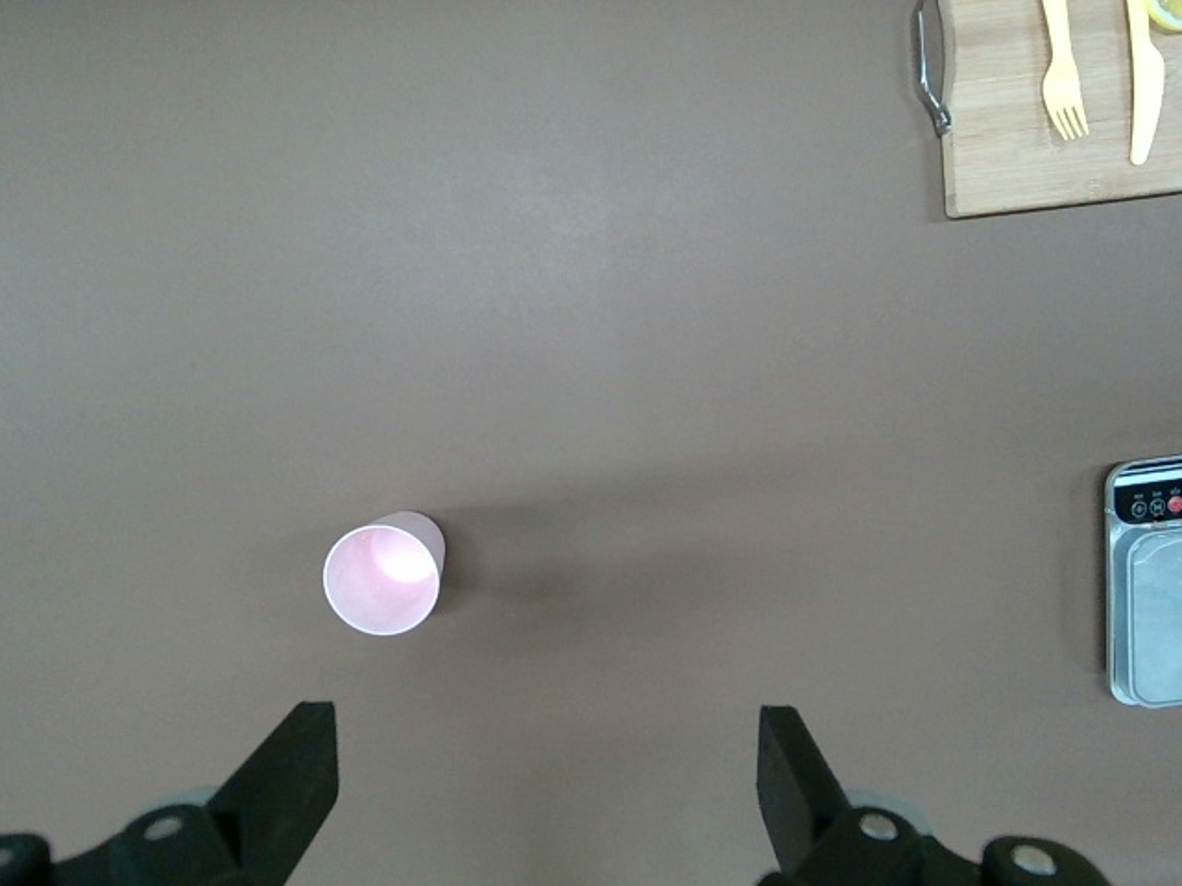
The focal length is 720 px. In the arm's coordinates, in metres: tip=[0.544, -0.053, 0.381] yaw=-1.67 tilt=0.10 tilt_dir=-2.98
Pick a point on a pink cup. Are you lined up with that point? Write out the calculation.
Pink cup: at (381, 578)
Spot straight below the gripper: (570, 441)
Error right in the picture ~ -0.144 m
Error up in the picture ~ -0.099 m
Picture right, in the arm's axes = (cos(yaw), sin(yaw)) = (cos(-1.67), sin(-1.67)) = (-0.099, -0.995)
Picture up, in the arm's axes = (-sin(yaw), cos(yaw)) = (0.995, -0.099)
Move = error right * picture right + error up * picture up = -0.144 * (-0.099, -0.995) + (-0.099) * (0.995, -0.099) = (-0.084, 0.153) m
Goal = tip + move = (0.544, -0.053) + (-0.084, 0.153) = (0.460, 0.100) m
Distance to move = sqrt((-0.084)**2 + 0.153**2) = 0.175 m
Lined up (within 0.02 m)? 0.175 >= 0.02, so no
